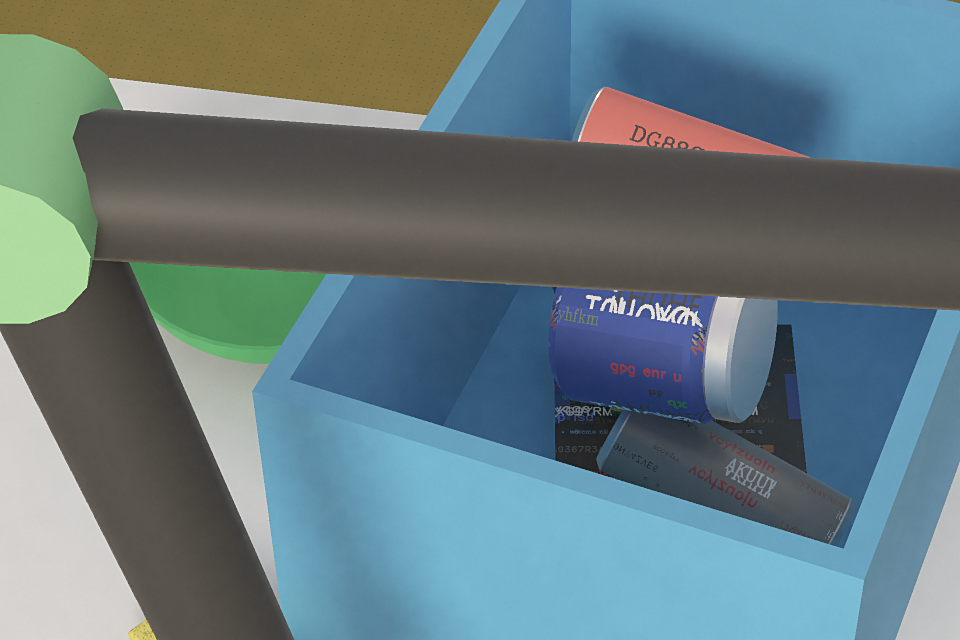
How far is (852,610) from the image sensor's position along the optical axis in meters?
1.078

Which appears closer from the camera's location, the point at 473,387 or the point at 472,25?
the point at 473,387

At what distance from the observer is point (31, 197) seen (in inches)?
29.12

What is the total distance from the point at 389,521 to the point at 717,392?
181mm

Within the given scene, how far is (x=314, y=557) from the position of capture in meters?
1.222

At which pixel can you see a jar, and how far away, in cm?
[663,352], 121.7 cm

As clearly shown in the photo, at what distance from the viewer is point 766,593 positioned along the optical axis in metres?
1.094

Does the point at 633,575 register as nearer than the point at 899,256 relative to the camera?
No

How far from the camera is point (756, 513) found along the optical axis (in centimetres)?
127.7

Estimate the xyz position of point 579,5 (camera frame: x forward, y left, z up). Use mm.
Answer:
(1420, -59, 185)

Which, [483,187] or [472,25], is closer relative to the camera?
[483,187]

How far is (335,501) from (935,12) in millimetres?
435

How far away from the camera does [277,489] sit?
1.192 m

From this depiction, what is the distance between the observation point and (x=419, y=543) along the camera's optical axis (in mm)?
1176

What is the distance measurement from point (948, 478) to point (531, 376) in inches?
10.00

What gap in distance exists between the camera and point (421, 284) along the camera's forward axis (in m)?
1.299

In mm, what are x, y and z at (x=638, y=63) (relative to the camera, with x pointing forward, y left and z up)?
(1434, -94, 153)

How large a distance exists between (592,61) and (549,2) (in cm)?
7.8
